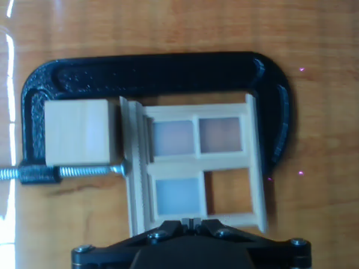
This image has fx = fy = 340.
- What depth would a depth sensor at the camera report for the pale wood block located at column 82, row 132 (millimeters)?
- Approximately 334 millimeters.
- How distant is the pale wood block located at column 82, row 132 from the spot at column 15, row 110 (millimeters)?
- Approximately 107 millimeters.
- Estimate depth: the spot at column 15, row 110. Give it in millimeters.
- Approximately 390 millimeters.
- Distance of the spot at column 203, row 89 relative to the spot at column 63, row 78 (millimeters)?
- Approximately 154 millimeters.
- What's the camera depth reading for the spot at column 212, row 139 (millimeters)?
- Approximately 387 millimeters.
- How far is the spot at column 248, row 72 from where the picture was taken (millimeters)?
- Approximately 379 millimeters.
- How far back from the lens is the spot at column 103, row 16 (millimeters)?
- Approximately 394 millimeters.
